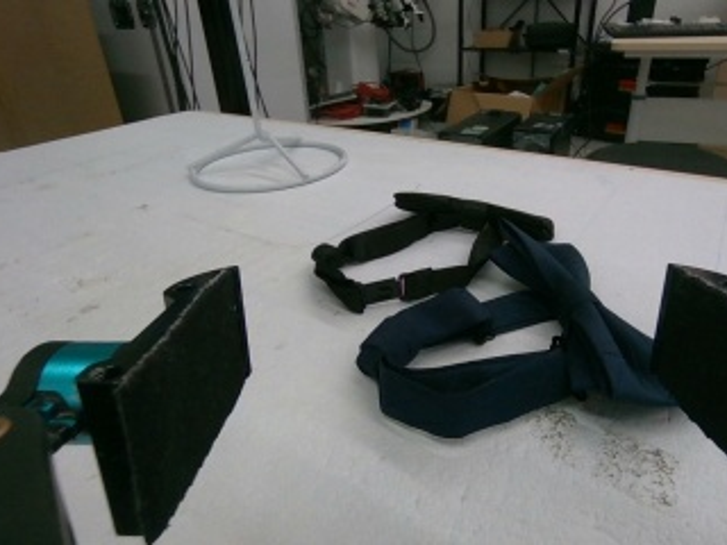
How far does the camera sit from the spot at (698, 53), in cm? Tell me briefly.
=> The depth is 111.6 centimeters.
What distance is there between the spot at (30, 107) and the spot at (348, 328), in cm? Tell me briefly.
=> It comes to 201.8 centimeters.
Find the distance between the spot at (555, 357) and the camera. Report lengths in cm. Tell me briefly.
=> I'd say 17.3 centimeters.
